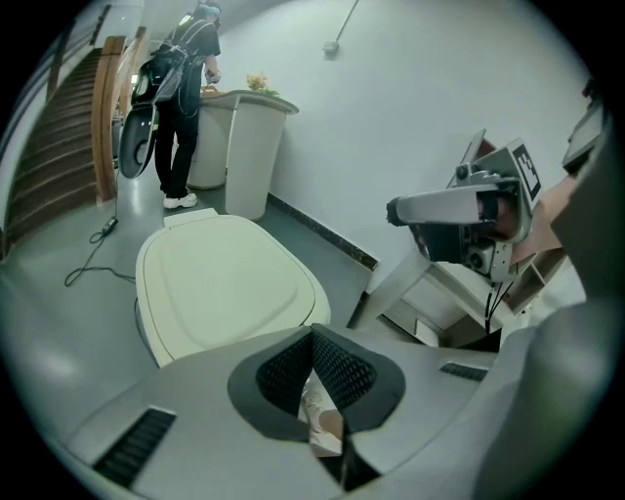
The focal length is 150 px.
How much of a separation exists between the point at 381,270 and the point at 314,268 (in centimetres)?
49.4

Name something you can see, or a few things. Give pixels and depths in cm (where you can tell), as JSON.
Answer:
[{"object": "person", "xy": [181, 99]}, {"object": "white counter", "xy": [249, 147], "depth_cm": 69.6}]

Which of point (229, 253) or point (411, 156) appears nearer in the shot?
point (229, 253)

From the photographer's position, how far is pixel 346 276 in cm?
92.1

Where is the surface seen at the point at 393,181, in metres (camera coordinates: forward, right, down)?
(0.754, 0.470, -0.399)

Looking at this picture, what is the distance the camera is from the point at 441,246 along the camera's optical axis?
0.463 ft

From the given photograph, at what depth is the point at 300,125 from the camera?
89.8 centimetres

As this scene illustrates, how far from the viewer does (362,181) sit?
849 millimetres

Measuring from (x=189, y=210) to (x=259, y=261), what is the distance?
1085mm

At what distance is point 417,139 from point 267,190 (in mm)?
980

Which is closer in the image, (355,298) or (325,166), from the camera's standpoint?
(355,298)

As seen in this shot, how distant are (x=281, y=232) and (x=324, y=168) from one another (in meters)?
0.55

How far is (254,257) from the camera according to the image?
20.5 centimetres

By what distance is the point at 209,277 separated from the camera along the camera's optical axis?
155 millimetres

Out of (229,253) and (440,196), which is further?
(229,253)

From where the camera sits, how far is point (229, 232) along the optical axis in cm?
22.8

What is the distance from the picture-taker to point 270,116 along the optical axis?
0.61 meters

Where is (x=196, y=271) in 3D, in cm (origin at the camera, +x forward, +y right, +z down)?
(15.4, -14.3, 2.8)
